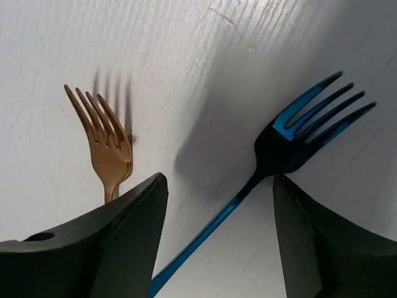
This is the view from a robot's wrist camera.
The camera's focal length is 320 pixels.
Measured from the fingertips, the rose-gold fork at pixel (105,146) is 0.063 metres away.
Measured from the fingertips, the blue fork at pixel (299,138) is 0.042 metres away.
